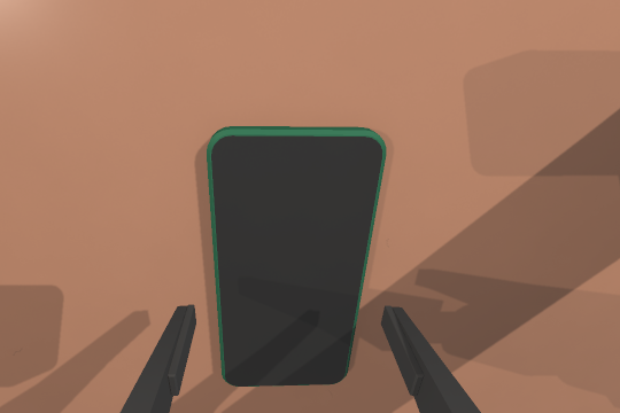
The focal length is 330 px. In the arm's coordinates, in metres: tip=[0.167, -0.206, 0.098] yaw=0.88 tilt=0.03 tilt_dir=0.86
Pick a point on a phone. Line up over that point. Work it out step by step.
Phone: pixel (291, 248)
Spot straight below the gripper: (284, 272)
Error right in the picture ≈ 0.003 m
Error up in the picture ≈ 0.013 m
Picture right, in the arm's axes = (cos(yaw), sin(yaw)) = (cos(0.88), sin(0.88)) = (0.637, 0.771)
Picture up, in the arm's axes = (-sin(yaw), cos(yaw)) = (-0.771, 0.637)
Move = error right × picture right + error up × picture up = 0.003 × (0.637, 0.771) + 0.013 × (-0.771, 0.637) = (-0.008, 0.011) m
New position = tip + move = (0.167, -0.206) + (-0.008, 0.011) = (0.159, -0.195) m
Distance to move = √((-0.008)² + 0.011²) = 0.014 m
Lined up before the move (within 0.02 m)? 0.014 < 0.02, so yes
